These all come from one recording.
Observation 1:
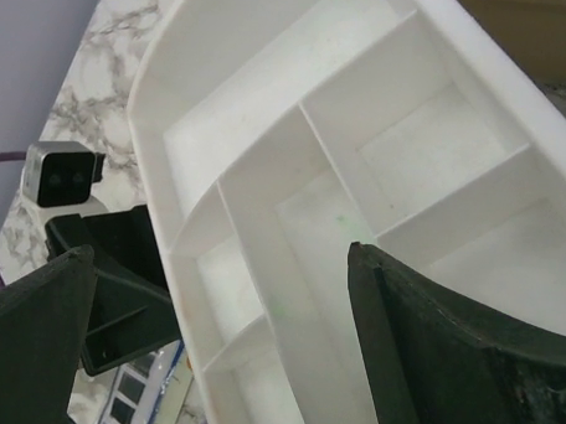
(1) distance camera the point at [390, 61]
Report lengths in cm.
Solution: 18.1
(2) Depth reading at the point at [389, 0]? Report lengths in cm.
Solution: 22.3
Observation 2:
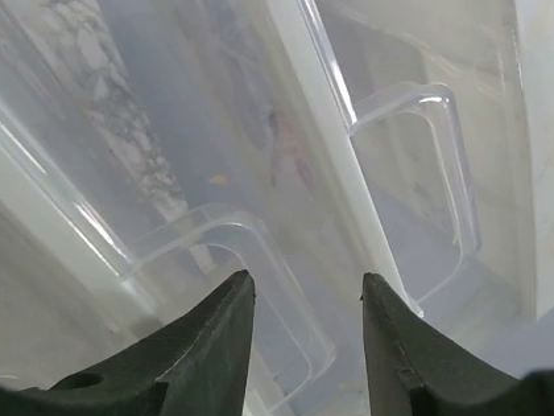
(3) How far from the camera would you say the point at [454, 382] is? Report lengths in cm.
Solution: 7.0
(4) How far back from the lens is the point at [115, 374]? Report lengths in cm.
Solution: 7.8
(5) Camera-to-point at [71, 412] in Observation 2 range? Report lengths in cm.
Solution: 4.7
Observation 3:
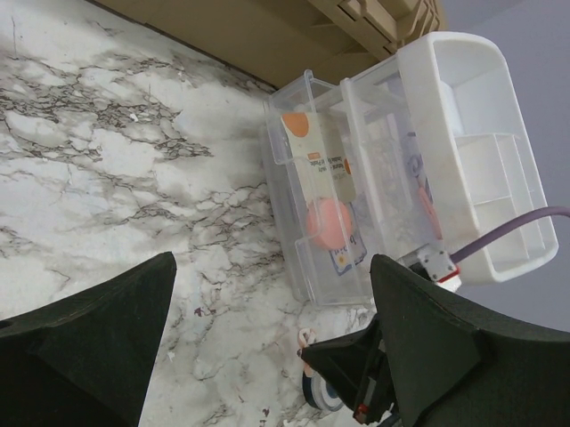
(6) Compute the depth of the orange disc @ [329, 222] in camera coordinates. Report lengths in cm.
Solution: 37.5
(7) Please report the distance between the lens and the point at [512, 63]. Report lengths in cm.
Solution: 70.1
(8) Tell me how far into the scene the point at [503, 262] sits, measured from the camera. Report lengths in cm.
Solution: 34.4
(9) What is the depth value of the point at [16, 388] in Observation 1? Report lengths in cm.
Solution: 9.4
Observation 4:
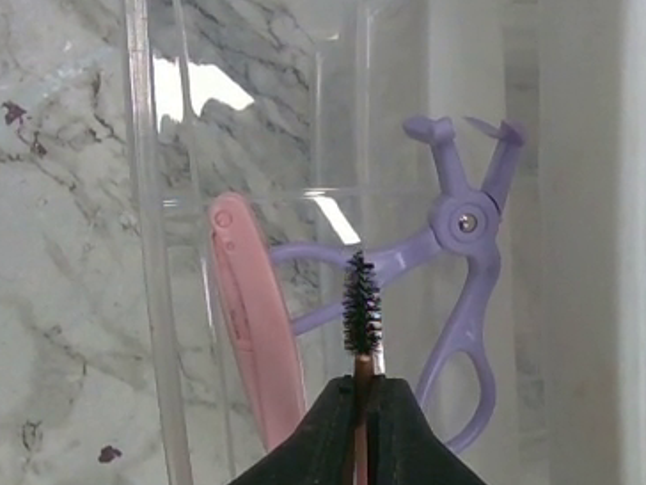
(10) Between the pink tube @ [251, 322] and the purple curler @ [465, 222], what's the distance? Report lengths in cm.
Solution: 6.3
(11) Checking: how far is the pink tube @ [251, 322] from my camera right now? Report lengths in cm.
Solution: 18.1
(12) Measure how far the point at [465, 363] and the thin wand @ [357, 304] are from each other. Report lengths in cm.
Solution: 7.5
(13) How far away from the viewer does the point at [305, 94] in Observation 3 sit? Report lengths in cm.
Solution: 37.0
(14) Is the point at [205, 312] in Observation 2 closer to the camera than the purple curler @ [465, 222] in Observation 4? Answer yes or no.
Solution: yes
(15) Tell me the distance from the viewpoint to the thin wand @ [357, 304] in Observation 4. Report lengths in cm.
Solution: 13.6
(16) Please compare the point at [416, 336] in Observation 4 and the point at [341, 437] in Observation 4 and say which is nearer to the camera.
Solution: point at [341, 437] in Observation 4
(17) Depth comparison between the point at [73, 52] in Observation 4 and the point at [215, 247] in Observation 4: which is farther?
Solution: point at [73, 52] in Observation 4
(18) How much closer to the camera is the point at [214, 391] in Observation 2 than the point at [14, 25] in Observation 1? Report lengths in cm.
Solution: 63.8
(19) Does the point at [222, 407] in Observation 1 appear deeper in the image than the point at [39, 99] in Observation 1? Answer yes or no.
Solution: no
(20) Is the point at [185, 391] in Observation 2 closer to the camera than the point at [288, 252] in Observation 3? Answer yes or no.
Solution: yes
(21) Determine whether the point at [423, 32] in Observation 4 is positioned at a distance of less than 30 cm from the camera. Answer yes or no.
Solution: yes
